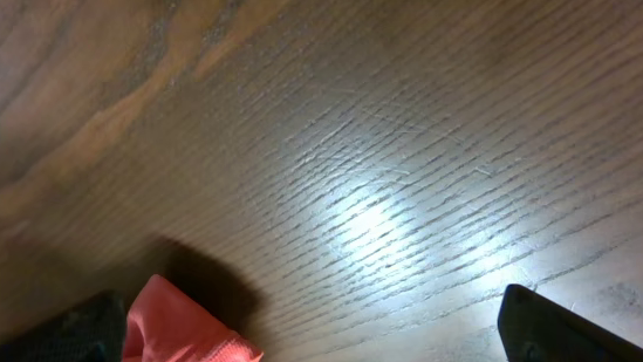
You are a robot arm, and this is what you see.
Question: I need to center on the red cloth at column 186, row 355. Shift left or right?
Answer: Left

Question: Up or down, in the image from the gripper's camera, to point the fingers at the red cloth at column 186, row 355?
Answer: Down

